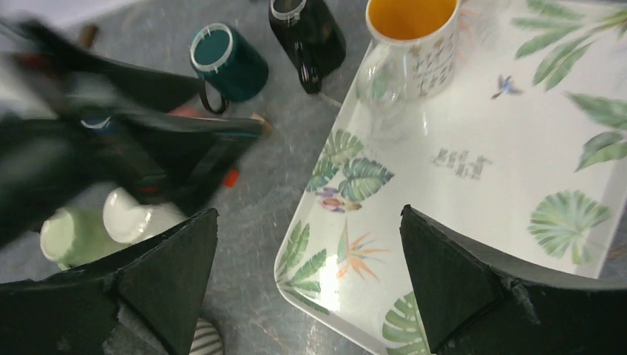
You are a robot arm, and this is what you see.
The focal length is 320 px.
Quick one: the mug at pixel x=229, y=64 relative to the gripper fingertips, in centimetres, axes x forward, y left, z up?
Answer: (28.2, 11.0, 17.1)
